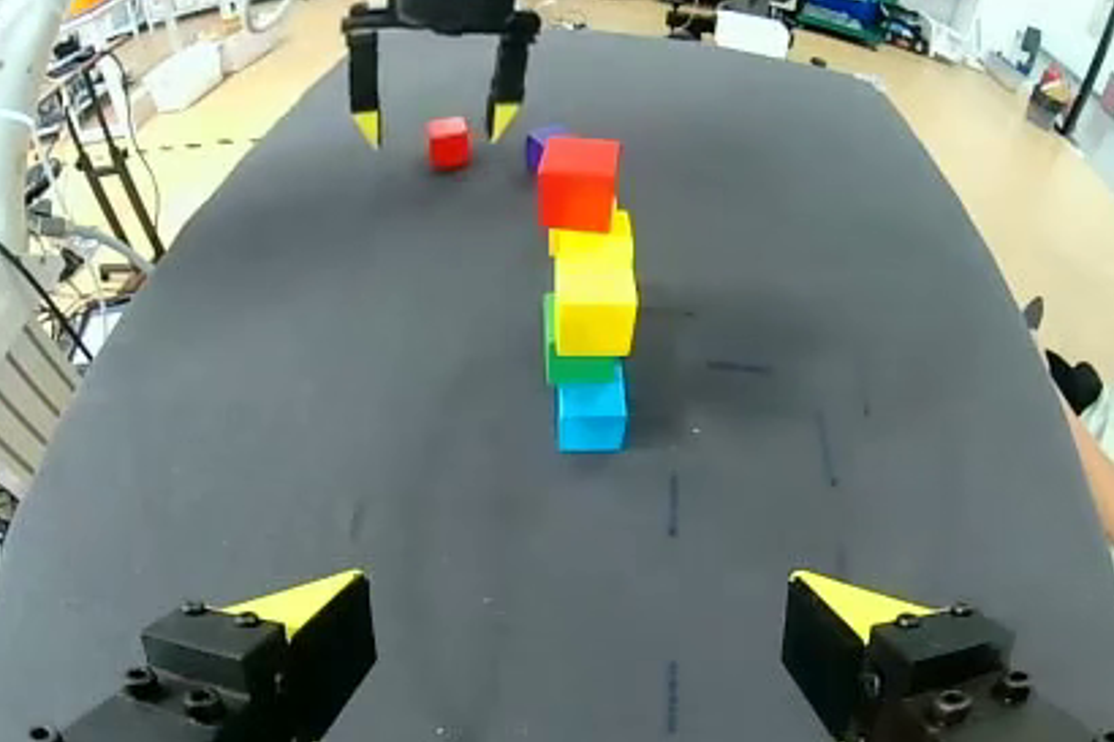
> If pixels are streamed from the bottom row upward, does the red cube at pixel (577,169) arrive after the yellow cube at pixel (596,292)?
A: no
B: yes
B
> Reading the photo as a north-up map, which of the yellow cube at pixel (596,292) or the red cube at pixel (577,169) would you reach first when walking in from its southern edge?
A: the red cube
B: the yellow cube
B
